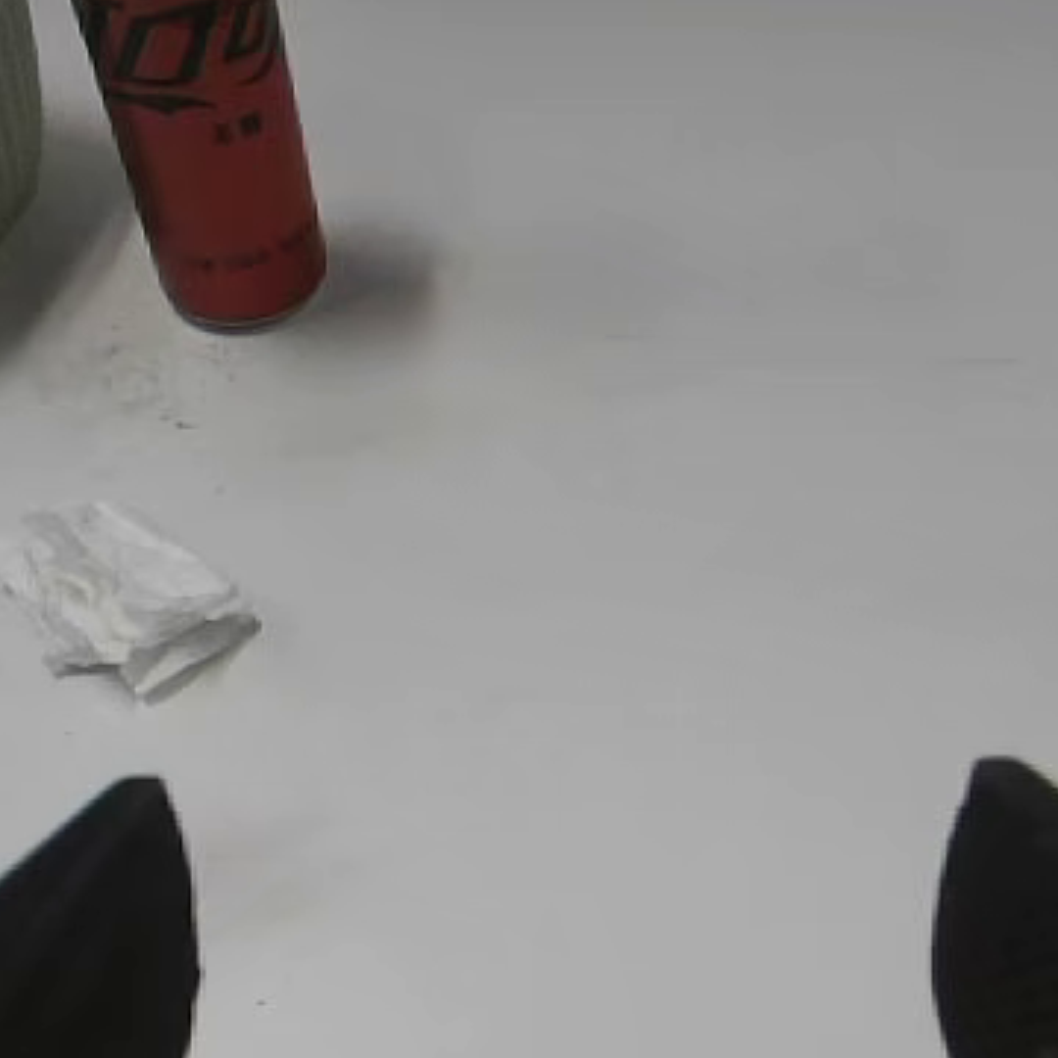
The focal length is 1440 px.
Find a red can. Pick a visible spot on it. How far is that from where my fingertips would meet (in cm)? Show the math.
Where the fingertips would meet: pixel (574, 889), depth: about 12.1 cm
Red can: pixel (195, 119), depth: about 40.0 cm
Ahead = object depth - fingertip depth = 40.0 - 12.1 = 27.9 cm
Right of the fingertips: about -10.7 cm
Down from the fingertips: about -15.5 cm
Straight-line distance = sqrt(ahead^2 + right^2 + down^2) = sqrt(27.9^2 + (-10.7)^2 + (-15.5)^2) = 33.7 cm
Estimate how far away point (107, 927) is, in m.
0.10
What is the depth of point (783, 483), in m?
0.41
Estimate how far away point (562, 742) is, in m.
0.36
